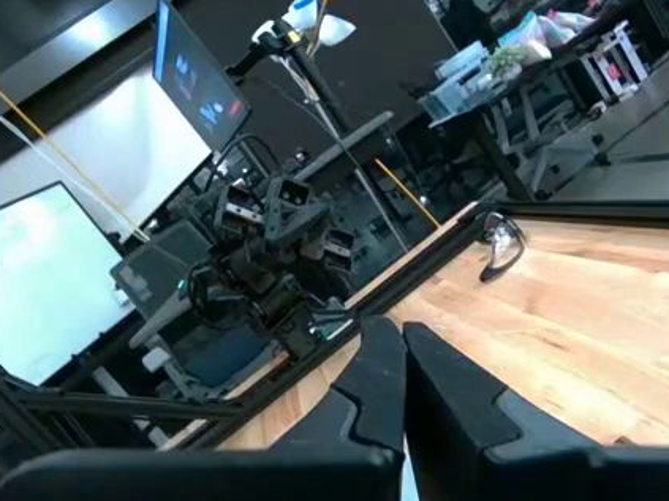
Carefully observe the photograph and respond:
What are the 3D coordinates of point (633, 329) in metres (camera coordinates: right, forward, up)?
(0.234, 0.387, -0.062)

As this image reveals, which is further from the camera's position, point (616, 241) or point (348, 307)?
point (348, 307)

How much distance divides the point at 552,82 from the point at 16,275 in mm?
3423

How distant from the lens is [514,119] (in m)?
3.140

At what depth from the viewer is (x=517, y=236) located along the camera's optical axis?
2.190 ft

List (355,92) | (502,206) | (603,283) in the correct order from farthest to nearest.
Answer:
(355,92) → (502,206) → (603,283)

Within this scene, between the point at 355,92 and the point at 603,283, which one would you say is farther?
the point at 355,92

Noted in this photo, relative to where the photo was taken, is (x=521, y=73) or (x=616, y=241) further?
(x=521, y=73)

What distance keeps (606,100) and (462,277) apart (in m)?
3.419

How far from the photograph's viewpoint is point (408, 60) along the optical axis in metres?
2.971

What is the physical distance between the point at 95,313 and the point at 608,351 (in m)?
2.829

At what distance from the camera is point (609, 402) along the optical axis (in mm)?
340

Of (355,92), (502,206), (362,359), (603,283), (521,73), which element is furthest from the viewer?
(355,92)

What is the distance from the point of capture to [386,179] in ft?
10.706

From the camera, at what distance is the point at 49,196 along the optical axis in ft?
9.723

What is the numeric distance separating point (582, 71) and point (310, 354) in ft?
11.448

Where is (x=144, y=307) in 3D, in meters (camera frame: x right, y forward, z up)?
(-0.986, 2.714, -0.298)

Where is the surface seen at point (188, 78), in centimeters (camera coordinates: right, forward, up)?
(-40.6, 146.5, 48.3)

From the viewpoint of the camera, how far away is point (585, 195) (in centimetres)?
285.1

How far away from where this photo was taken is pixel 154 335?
1.257 meters

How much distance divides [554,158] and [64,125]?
3078 millimetres

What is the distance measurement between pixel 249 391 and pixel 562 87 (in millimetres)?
3445

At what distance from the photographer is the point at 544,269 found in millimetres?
563
